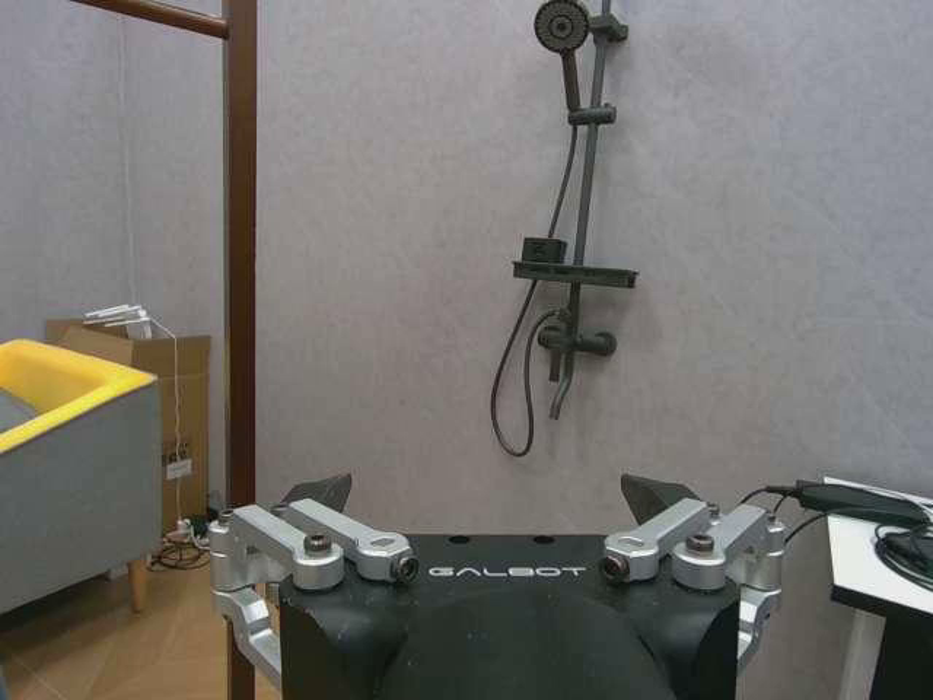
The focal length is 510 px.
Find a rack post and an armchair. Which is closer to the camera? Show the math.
Rack post: pixel (241, 248), depth ≈ 66.6 cm
Armchair: pixel (73, 467), depth ≈ 127.8 cm
Depths: 66.6 < 127.8
Closer to the camera: rack post
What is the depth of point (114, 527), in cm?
137.3
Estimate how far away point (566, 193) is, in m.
1.20
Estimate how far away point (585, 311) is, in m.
1.21
